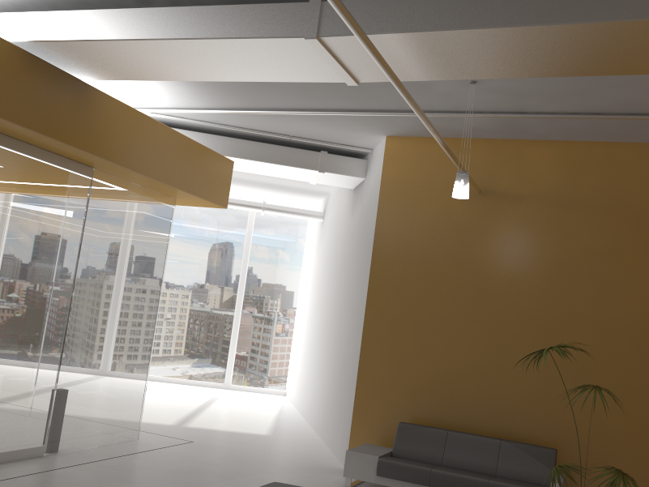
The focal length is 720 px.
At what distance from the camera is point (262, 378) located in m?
17.3

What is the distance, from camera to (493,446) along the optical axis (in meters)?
8.42

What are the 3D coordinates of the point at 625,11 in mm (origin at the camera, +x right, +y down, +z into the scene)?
(2000, -1537, 4716)

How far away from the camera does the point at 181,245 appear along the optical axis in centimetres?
1732

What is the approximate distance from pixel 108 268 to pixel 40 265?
112cm

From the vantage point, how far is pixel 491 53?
548 centimetres

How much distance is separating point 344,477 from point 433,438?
1.22m

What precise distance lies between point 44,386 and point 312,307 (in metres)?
7.52

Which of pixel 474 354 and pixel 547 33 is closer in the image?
pixel 547 33

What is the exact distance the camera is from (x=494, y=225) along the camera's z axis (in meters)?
9.19

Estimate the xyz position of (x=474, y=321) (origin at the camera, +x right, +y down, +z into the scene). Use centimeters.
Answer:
(190, 99, 910)

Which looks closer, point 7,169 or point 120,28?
point 120,28

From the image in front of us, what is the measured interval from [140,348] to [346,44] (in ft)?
18.2

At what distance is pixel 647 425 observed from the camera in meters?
8.21

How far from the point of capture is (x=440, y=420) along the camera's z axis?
357 inches

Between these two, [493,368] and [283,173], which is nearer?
[493,368]

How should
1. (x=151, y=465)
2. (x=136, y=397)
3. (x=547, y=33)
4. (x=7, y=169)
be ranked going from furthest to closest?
1. (x=136, y=397)
2. (x=151, y=465)
3. (x=7, y=169)
4. (x=547, y=33)

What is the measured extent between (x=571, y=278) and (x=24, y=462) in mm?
6556

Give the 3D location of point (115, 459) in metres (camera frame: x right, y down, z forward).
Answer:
(-2.39, 2.48, 8.31)

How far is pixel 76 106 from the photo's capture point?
290 inches

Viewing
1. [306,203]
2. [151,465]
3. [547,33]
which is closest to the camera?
[547,33]

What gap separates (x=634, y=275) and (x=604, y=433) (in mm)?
1881

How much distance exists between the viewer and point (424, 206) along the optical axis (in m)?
9.57
